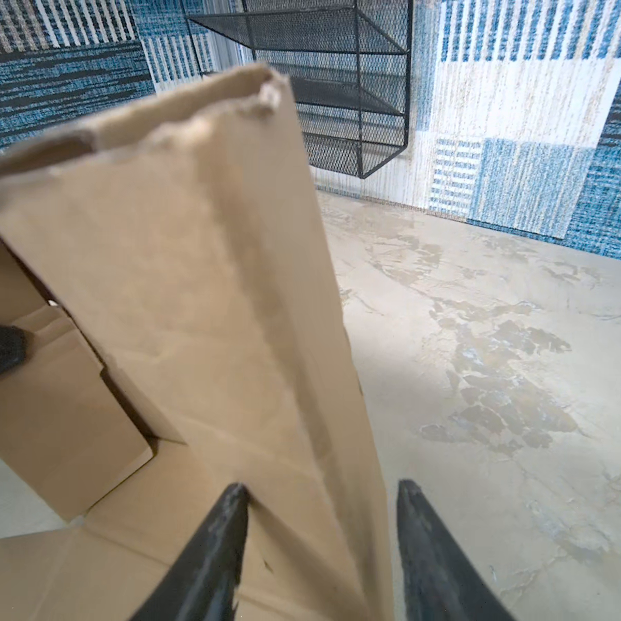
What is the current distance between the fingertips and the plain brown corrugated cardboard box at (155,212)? about 81 millimetres
